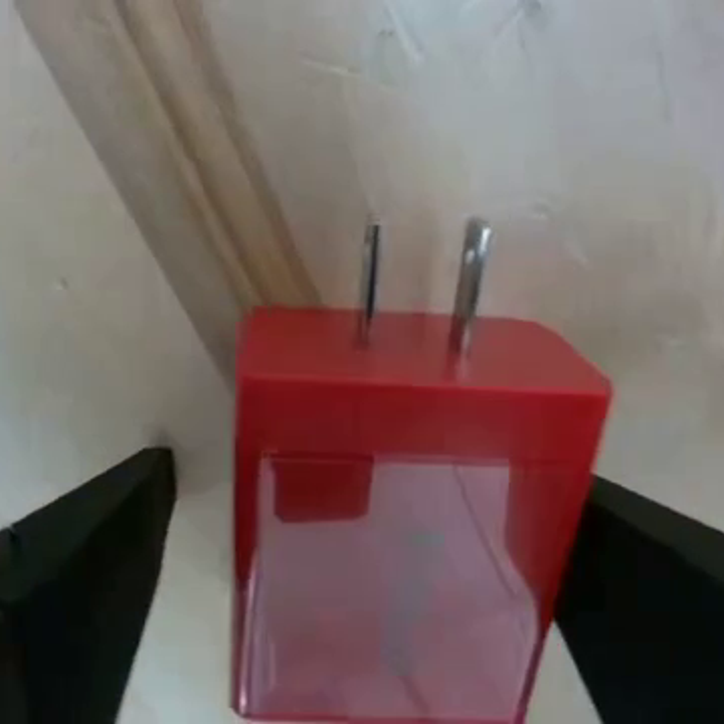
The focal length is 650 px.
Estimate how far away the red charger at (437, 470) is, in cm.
7.9
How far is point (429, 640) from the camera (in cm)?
8.7
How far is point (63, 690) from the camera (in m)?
0.07
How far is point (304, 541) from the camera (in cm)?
8.2
